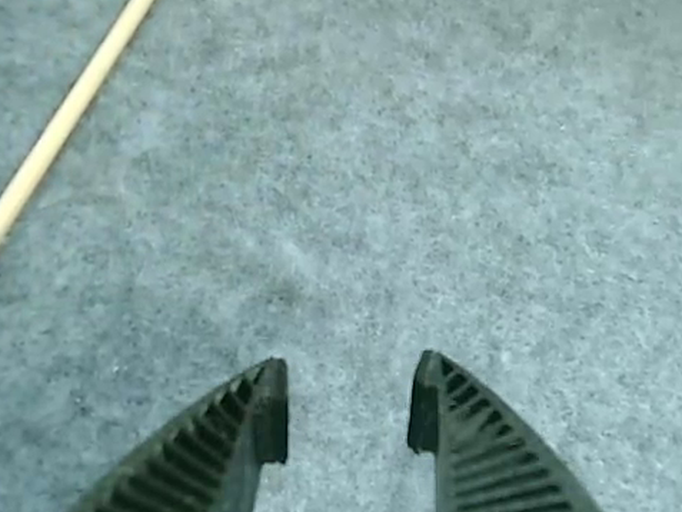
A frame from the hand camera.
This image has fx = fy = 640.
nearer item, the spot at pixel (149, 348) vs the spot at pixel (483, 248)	the spot at pixel (149, 348)
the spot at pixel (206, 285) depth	0.171 metres
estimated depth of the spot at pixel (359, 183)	0.193 metres
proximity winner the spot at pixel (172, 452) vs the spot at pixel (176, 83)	the spot at pixel (172, 452)
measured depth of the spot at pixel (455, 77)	0.216 metres
